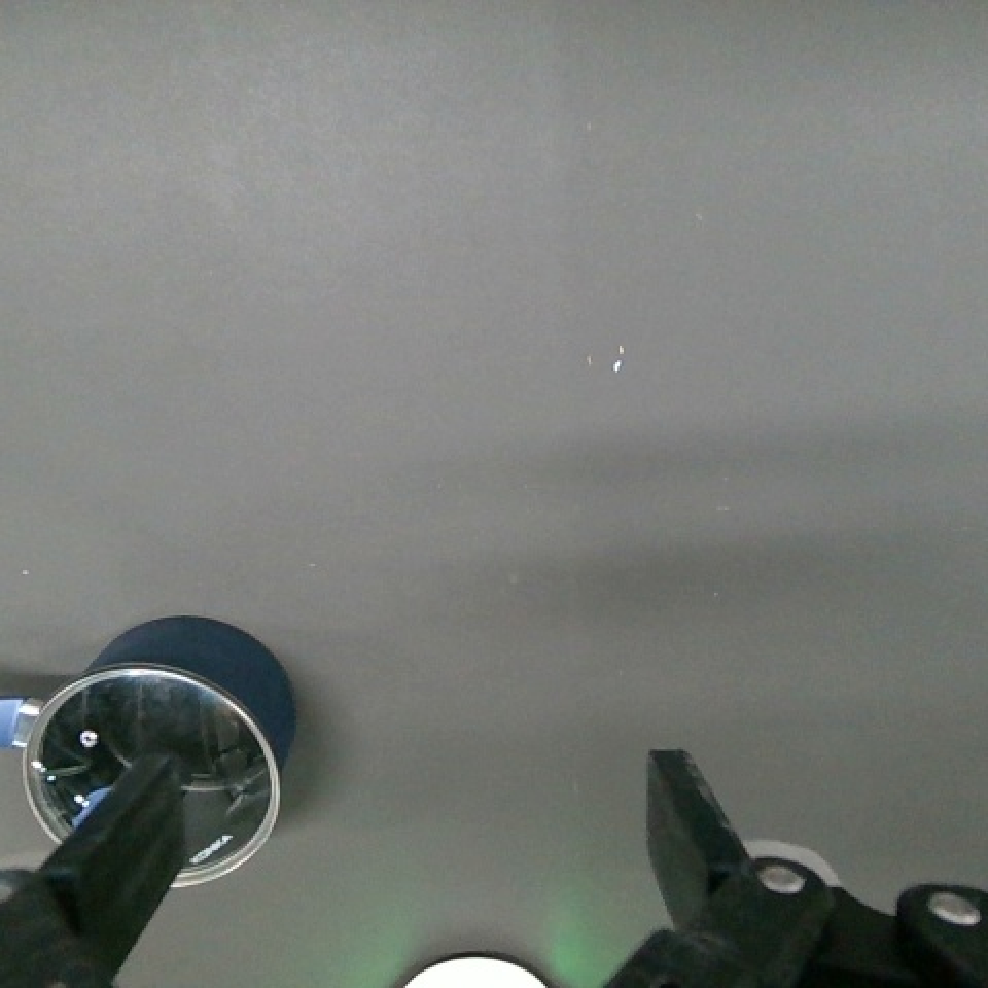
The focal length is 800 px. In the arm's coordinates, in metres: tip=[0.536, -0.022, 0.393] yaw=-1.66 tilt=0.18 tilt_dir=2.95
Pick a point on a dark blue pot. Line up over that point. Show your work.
Dark blue pot: at (202, 667)
Going straight down, the gripper lands at: (462, 441)
Gap right in the image ~ -0.180 m
Gap up in the image ~ -0.145 m
Image right, in the arm's axes = (cos(yaw), sin(yaw)) = (cos(-1.66), sin(-1.66)) = (-0.089, -0.996)
Image up, in the arm's axes = (-sin(yaw), cos(yaw)) = (0.996, -0.089)
Move = gap right * image right + gap up * image up = -0.180 * (-0.089, -0.996) + (-0.145) * (0.996, -0.089) = (-0.128, 0.192) m
Goal = tip + move = (0.536, -0.022) + (-0.128, 0.192) = (0.408, 0.170) m
Distance to move = sqrt((-0.128)**2 + 0.192**2) = 0.231 m
Already lined up (within 0.02 m)? 0.231 >= 0.02, so no
